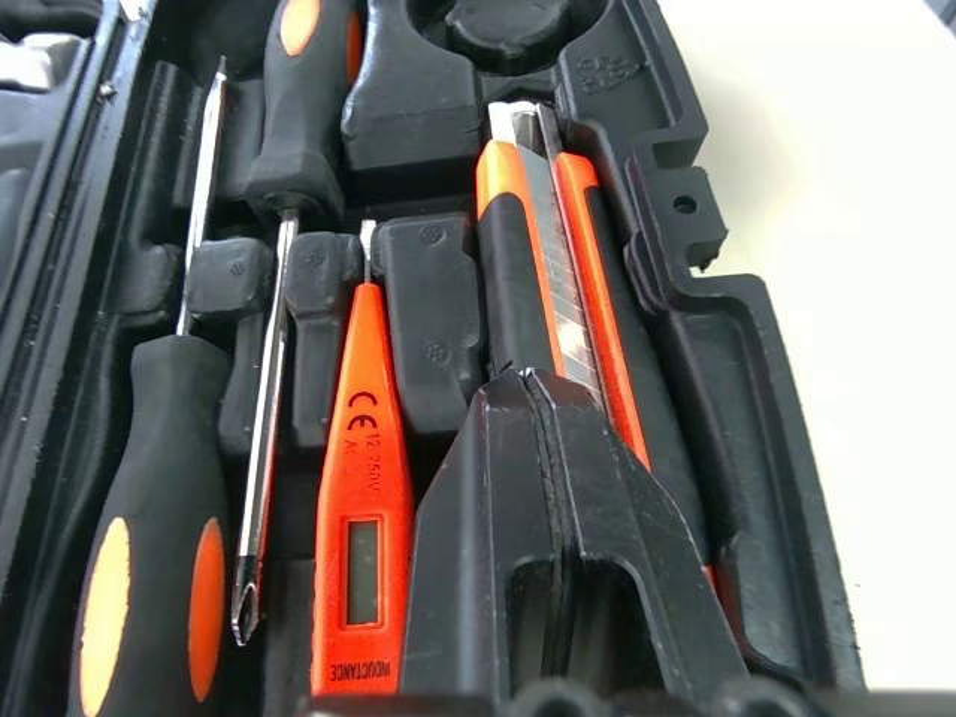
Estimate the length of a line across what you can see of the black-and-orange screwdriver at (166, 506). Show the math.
Physical size ~ 2.1 cm
Edge pixels: (107, 501), (224, 512)
Size in the image = sqrt((224 - 107)**2 + (512 - 501)**2) = 118 px
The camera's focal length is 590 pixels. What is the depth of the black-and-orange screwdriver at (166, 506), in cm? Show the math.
Distance = focal length * physical size / size in the image = 590 * 2.1 / 118 = 10.5 cm
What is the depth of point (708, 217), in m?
0.118
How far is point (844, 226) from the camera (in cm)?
14.7
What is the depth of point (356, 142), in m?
0.146
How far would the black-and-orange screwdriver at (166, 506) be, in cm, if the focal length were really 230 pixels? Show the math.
Distance = focal length * physical size / size in the image = 230 * 2.1 / 118 = 4.1 cm
